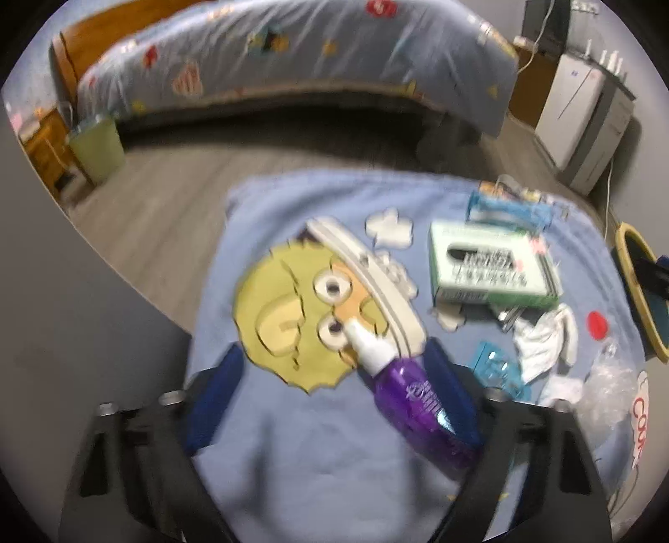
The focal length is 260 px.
Is point [356, 278] in excess of 5 inches from the lens?
Yes.
Find the depth of point [340, 312]. (in inches) A rough figure will do. Tell me briefly.
8 inches.
What depth does the camera see point [124, 240] at? (in inches) A rough figure will do. Tell me briefly.
The camera is 21 inches from point [124, 240].
what's the real distance point [124, 240] to point [507, 92]
(in inches) A rough figure will do. Tell me briefly.
I get 42 inches.
